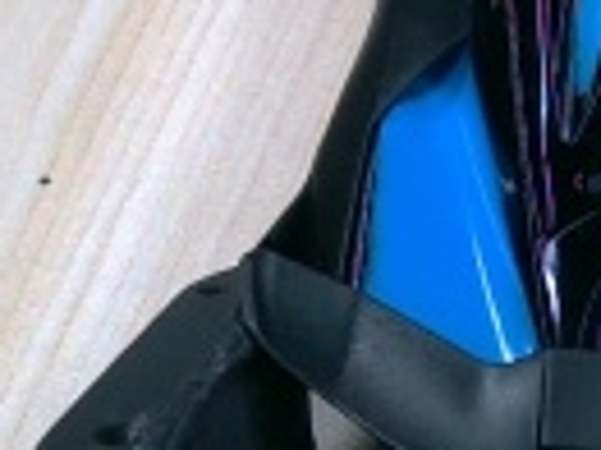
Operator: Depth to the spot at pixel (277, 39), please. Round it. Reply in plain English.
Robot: The spot at pixel (277, 39) lies at roughly 14 cm from the camera.
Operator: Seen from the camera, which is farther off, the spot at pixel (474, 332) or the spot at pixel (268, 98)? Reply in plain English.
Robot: Checking the spot at pixel (474, 332) against the spot at pixel (268, 98), the farther from the camera turns out to be the spot at pixel (268, 98).
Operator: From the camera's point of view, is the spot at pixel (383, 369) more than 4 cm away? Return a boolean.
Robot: True
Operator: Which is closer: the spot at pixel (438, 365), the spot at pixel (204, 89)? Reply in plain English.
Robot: Weighing the spot at pixel (438, 365) against the spot at pixel (204, 89) for camera distance, the nearer is the spot at pixel (438, 365).
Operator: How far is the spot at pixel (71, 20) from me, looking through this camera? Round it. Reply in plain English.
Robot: The camera's distance to the spot at pixel (71, 20) comes out to 15 cm.
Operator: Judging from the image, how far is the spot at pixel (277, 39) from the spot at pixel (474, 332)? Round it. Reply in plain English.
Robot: The segment joining the spot at pixel (277, 39) and the spot at pixel (474, 332) has a length of 8 cm.
